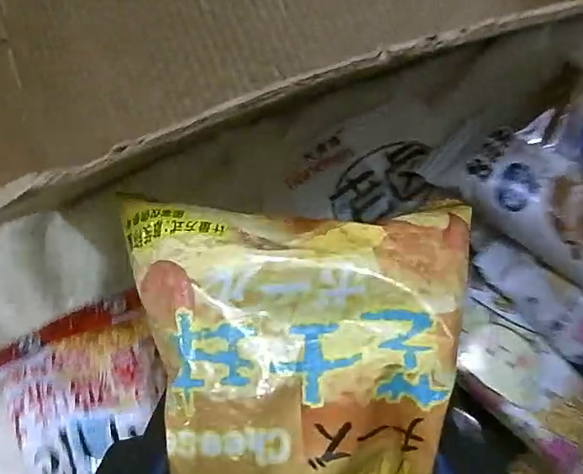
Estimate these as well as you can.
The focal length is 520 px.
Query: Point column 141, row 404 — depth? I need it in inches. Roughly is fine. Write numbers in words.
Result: Five inches.
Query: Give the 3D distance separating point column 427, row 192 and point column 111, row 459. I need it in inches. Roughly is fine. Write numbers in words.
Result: Five inches.
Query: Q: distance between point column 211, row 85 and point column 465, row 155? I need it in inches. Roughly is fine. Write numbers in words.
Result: Four inches.
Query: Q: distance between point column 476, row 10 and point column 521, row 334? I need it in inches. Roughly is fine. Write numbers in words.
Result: Five inches.
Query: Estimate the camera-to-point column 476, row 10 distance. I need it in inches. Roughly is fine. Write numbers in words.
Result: Seven inches.
